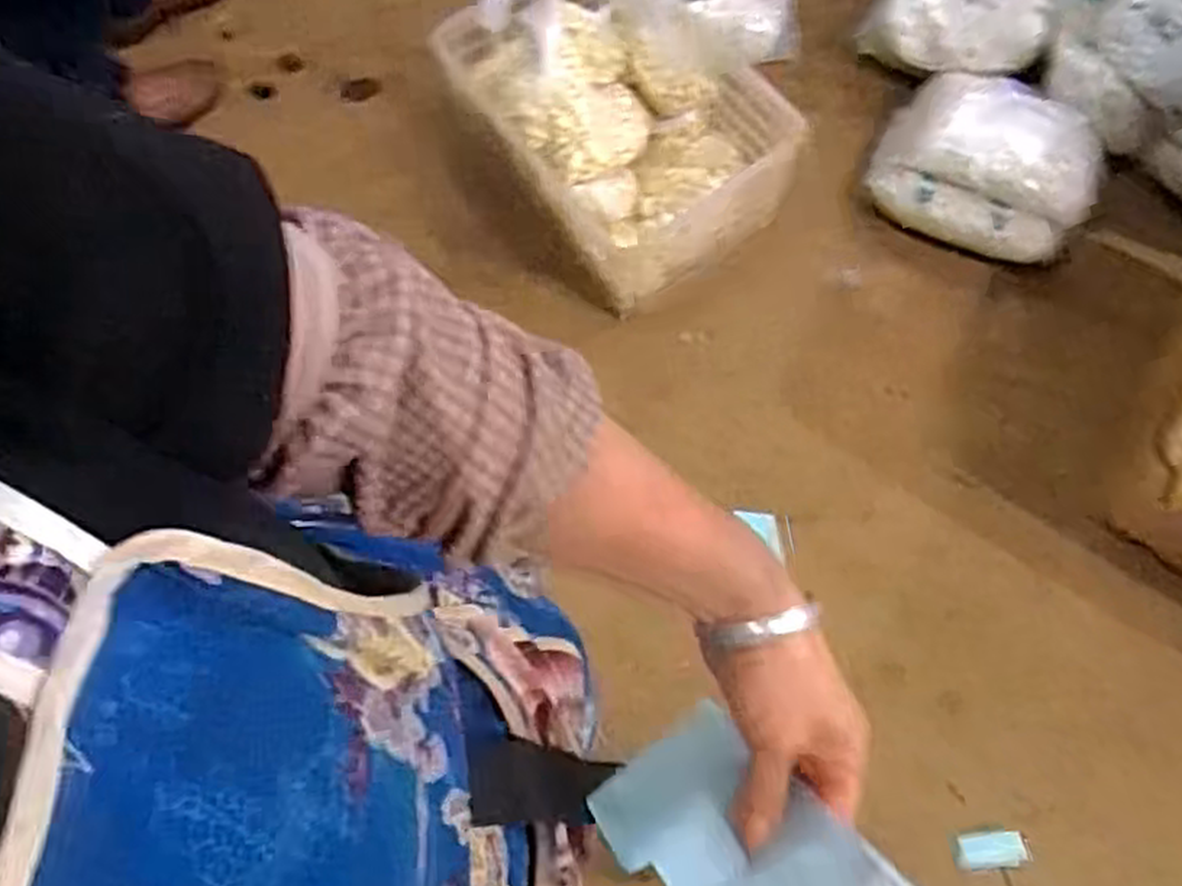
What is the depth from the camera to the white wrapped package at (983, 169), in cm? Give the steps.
Opposite edges: (882, 132), (1091, 215)
Physical span across the line of sight ≈ 33.6 cm
Span in pixels = √((1091 − 882)² + (215 − 132)²) = 225 px
Focal length ≈ 900 px
Depth = focal length × physical span ÷ span in pixels = 900 × 33.6 ÷ 225 = 134.4 cm
